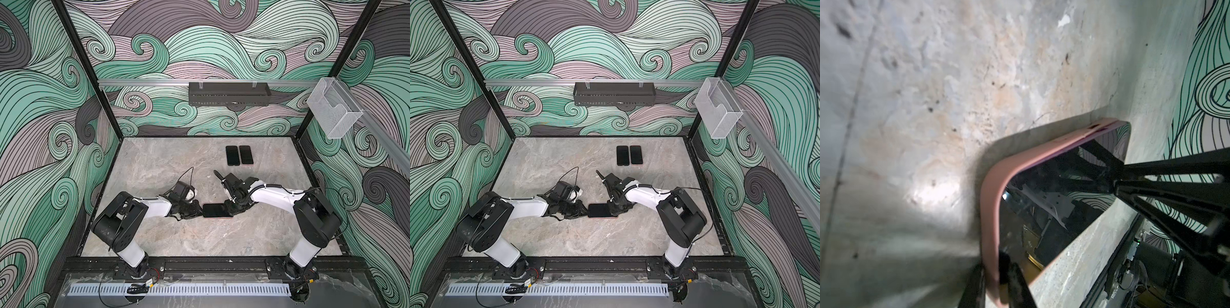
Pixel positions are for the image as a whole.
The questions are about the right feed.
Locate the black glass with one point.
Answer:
[1052,191]

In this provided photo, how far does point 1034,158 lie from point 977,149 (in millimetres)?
26

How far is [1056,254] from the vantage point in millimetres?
127

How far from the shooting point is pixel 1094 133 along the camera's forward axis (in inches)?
5.17

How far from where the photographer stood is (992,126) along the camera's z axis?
80 mm

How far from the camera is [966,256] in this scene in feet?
0.27

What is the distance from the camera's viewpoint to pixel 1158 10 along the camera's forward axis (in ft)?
0.74

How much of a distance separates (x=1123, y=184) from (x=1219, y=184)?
0.171 ft

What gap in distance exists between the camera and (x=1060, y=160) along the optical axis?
10.4 centimetres

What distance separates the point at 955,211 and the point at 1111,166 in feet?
0.43

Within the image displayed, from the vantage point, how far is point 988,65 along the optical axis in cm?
7.2

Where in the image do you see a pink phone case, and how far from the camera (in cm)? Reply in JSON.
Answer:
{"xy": [988, 209], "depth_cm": 7.8}

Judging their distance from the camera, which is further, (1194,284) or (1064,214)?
(1194,284)

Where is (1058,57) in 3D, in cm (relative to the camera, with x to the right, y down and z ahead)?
(1.6, -4.6, 10.6)

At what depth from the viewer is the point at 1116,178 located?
17.9cm

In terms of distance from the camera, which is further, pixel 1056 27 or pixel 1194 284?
pixel 1194 284

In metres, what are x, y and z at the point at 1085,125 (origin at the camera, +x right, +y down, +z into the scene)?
(0.042, -0.019, 0.150)

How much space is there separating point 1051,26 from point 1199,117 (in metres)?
0.63

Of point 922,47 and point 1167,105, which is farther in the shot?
point 1167,105
